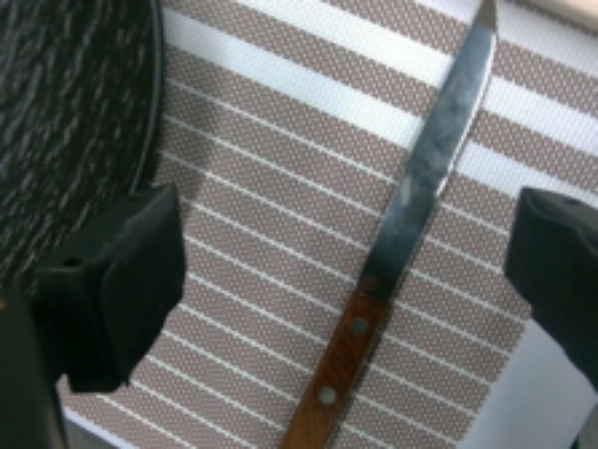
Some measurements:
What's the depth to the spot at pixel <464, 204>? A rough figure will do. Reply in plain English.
Close to 0.14 m.
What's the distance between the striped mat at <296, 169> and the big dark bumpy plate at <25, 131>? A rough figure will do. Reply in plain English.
Roughly 0.10 m in a straight line.
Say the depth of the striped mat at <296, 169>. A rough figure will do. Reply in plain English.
0.15 m, roughly.
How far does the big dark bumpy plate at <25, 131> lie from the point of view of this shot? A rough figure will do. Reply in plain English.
It's roughly 0.15 m from the lens.
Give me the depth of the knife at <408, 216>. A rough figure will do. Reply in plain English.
Depth: 0.14 m.
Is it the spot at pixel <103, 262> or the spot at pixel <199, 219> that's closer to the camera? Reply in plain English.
Closer: the spot at pixel <103, 262>
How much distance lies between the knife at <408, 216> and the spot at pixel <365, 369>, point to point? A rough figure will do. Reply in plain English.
Best guess: 0.06 m.
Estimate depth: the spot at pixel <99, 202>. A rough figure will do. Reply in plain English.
It's 0.14 m away.
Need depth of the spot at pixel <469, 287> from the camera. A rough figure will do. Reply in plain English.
Roughly 0.14 m.
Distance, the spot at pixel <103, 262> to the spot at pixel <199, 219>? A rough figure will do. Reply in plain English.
Looks like 0.09 m.
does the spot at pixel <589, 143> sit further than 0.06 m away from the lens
Yes
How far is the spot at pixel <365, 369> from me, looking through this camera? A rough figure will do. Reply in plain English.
Maybe 0.15 m.
